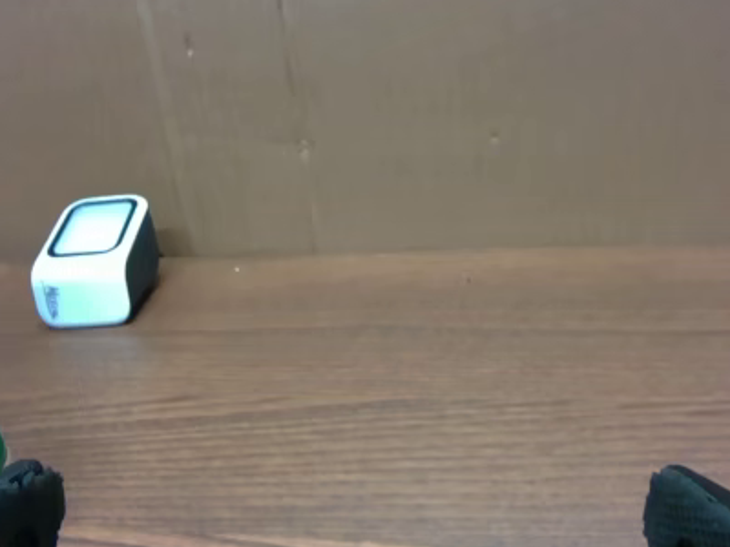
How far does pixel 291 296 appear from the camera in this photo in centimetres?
57.1

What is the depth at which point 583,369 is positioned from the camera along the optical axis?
0.420 metres

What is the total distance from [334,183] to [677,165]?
0.337 meters

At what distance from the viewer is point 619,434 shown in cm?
35.7

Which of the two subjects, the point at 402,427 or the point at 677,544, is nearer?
the point at 677,544

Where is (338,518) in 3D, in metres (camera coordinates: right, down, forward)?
(-0.014, 0.134, 0.322)

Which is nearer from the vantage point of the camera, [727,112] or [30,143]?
[727,112]

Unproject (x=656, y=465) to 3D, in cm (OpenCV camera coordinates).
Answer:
(16.5, 10.9, 33.2)

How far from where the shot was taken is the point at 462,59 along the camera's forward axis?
1.818 ft

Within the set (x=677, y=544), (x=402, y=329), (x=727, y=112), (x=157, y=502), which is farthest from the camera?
(x=727, y=112)

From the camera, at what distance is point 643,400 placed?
1.263 ft

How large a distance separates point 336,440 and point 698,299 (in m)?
0.327

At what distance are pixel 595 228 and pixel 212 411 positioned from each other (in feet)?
1.358

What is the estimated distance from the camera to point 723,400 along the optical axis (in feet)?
1.232

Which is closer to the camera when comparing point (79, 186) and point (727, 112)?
point (727, 112)

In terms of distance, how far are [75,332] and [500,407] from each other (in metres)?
0.392

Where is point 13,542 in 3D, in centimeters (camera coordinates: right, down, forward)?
(-4.8, 3.7, 8.1)

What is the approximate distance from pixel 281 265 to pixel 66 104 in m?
0.289

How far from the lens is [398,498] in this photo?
330mm

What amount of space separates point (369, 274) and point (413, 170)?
11.6cm

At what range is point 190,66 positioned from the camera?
596 mm

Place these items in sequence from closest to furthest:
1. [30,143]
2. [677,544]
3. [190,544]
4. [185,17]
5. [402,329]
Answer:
[677,544] → [190,544] → [402,329] → [185,17] → [30,143]

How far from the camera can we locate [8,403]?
0.452 m
